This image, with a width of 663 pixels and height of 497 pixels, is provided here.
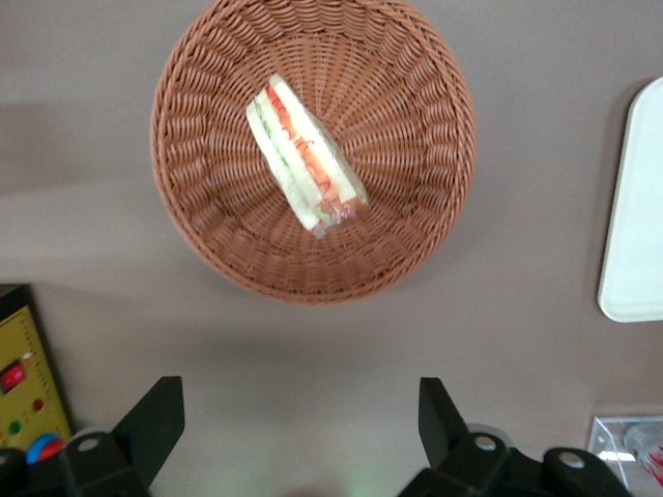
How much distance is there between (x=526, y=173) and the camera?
16.37 inches

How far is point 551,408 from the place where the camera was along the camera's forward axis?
0.520 m

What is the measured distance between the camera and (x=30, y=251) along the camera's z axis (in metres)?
0.452

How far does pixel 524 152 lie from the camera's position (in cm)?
40.9

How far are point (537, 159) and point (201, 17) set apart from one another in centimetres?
34.1

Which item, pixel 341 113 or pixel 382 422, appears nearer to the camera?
pixel 341 113

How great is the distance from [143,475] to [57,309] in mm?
453

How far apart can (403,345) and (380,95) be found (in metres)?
0.286

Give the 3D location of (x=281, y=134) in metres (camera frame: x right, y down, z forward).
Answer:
(-0.044, -0.099, 0.333)

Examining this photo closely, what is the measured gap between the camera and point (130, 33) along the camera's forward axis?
37.4 cm

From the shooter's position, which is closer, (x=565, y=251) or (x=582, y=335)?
(x=565, y=251)

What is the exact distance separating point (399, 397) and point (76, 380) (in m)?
0.416

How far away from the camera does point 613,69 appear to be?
38.1 centimetres

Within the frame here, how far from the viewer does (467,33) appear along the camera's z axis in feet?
1.218

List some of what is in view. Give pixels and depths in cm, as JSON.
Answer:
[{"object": "cream tray", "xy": [633, 207], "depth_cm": 42.6}, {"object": "round reddish-brown basket", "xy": [414, 217], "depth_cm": 40.5}, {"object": "yellow panel", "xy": [26, 383], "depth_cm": 45.3}]

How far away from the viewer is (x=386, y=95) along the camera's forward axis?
37.7 centimetres

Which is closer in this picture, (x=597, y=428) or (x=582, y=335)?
(x=582, y=335)

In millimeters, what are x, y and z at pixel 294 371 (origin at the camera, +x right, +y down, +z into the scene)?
(-50, 147, 504)
